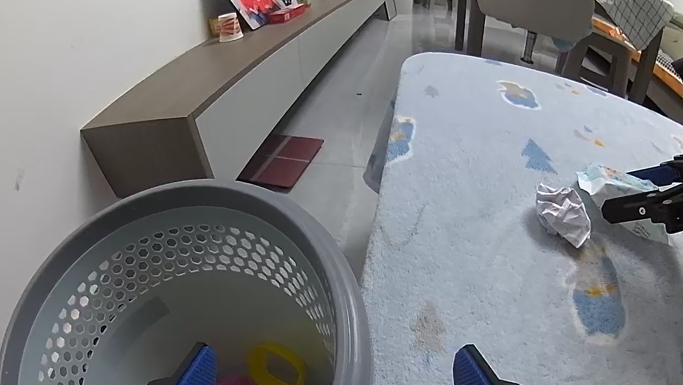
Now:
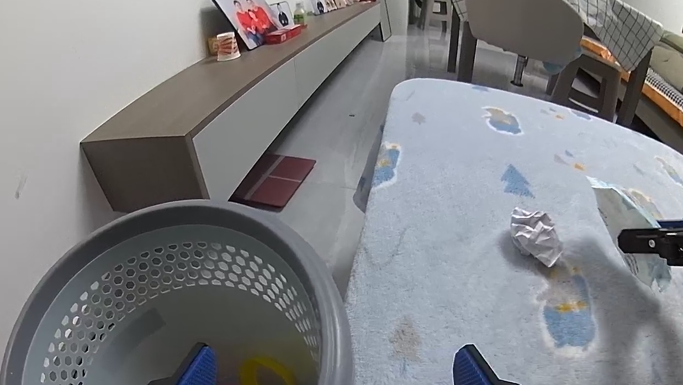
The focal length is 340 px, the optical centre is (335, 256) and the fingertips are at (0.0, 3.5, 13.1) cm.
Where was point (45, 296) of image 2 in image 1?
[40, 290]
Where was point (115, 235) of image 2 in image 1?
[113, 221]
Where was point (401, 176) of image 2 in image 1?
[416, 150]
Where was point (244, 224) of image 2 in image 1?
[250, 205]
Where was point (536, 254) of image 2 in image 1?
[564, 233]
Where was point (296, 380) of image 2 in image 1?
[307, 367]
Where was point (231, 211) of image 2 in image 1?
[237, 191]
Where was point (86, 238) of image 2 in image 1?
[83, 225]
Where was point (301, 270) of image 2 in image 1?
[311, 252]
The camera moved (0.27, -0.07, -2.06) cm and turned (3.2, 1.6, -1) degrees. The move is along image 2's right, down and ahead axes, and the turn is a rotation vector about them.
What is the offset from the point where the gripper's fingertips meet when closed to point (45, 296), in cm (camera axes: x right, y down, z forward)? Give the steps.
In image 1: (40, 290)
Lens distortion: too large to triangulate
Depth: about 20.3 cm
Right of the camera: about -24.1 cm
Down from the camera: about 3.3 cm
From the fingertips = (right, down, depth) - fingertips = (-24.1, 3.3, 20.3) - (0.0, 3.5, 13.1) = (-24.1, -0.2, 7.2) cm
Would the fingertips close on that exact spot? no
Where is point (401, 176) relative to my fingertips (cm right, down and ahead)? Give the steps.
In image 1: (416, 150)
Lens distortion: small
Without the rotation = (416, 150) rotated by (-3.2, -1.6, 1) degrees = (406, 172)
Shift in x = 406 - 401 = 5 px, too small to triangulate
Depth: about 30.3 cm
Right of the camera: about 6.1 cm
Down from the camera: about -7.4 cm
From the fingertips = (right, down, depth) - fingertips = (6.1, -7.4, 30.3) - (0.0, 3.5, 13.1) = (6.1, -10.9, 17.2) cm
Would the fingertips close on that exact spot? no
